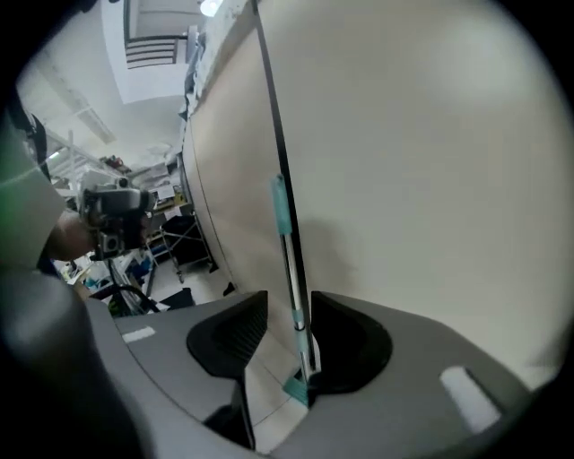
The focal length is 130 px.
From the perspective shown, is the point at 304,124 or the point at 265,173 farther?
the point at 265,173

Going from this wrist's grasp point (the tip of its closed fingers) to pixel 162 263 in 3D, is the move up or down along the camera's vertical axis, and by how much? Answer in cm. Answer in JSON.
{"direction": "down", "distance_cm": 67.9}

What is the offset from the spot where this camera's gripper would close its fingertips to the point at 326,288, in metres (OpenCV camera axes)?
(0.081, 0.060, 0.127)

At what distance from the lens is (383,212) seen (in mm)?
124

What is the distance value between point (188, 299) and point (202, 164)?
1347 mm

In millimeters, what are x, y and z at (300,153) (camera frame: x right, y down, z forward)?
(19, -103, 174)

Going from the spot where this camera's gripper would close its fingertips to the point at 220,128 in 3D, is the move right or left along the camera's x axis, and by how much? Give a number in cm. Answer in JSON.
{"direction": "left", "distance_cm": 20.5}

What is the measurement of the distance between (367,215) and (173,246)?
231.3 centimetres

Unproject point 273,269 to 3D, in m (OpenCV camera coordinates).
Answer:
(-0.039, 0.126, 0.395)

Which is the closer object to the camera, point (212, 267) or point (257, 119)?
point (257, 119)

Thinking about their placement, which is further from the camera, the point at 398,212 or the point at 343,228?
the point at 343,228

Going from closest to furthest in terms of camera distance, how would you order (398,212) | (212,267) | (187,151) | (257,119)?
(398,212) < (257,119) < (187,151) < (212,267)

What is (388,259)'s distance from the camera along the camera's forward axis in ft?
0.437

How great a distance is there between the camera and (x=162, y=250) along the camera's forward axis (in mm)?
2166

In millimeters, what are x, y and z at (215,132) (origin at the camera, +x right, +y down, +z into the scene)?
(-248, -337, 385)

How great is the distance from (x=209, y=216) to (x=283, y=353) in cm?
111.6

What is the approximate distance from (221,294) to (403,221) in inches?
68.20

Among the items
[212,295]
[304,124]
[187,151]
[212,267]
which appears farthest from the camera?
[212,267]

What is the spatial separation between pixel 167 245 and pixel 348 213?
233.0 centimetres

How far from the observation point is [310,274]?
252 millimetres

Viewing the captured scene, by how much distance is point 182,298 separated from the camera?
3.763ft

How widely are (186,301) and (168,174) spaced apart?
2415 mm

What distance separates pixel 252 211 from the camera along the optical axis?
0.361 m

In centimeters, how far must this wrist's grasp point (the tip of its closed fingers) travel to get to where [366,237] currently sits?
11.8

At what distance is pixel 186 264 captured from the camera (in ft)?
5.901

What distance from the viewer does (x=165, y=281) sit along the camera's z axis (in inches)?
64.56

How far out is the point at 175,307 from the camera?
1.042 m
